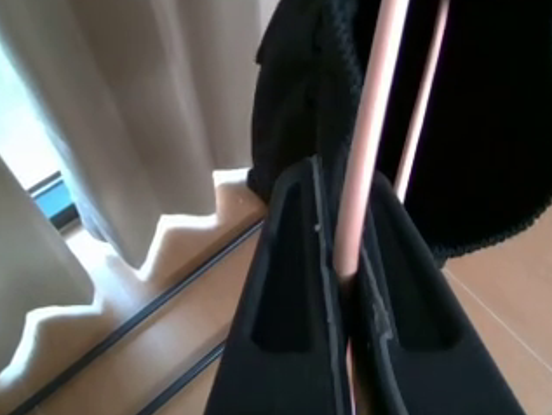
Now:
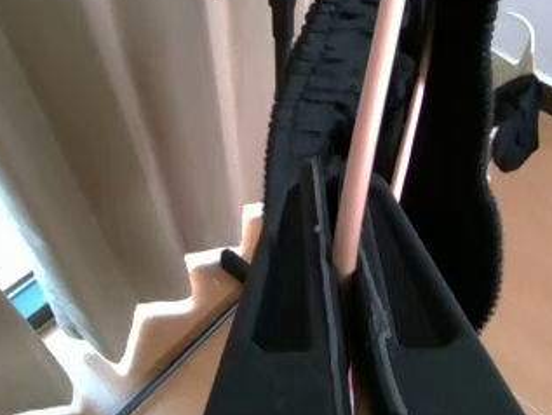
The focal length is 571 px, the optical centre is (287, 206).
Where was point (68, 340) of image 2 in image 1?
[92, 241]
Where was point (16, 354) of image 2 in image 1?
[38, 252]
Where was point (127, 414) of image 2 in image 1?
[145, 316]
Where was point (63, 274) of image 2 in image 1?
[88, 181]
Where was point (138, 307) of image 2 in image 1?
[161, 218]
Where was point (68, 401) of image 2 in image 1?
[89, 301]
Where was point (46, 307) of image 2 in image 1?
[71, 207]
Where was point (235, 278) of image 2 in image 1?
[260, 198]
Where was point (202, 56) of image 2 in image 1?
out of view
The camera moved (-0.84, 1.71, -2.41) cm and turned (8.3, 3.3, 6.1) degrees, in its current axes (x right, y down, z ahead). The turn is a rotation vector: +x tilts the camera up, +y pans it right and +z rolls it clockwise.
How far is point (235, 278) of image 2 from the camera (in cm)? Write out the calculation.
Match in image 1: (260, 198)
Lens distortion: small
Without the rotation = (260, 198) rotated by (-8.3, -3.3, -6.1) degrees = (230, 286)
Shift in y = 286 - 278 = 8 px, too small to triangulate
Estimated depth ≈ 135.0 cm
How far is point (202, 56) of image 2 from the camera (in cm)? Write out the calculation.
Match in image 1: out of view, so can't triangulate
Estimated depth ≈ 87.1 cm
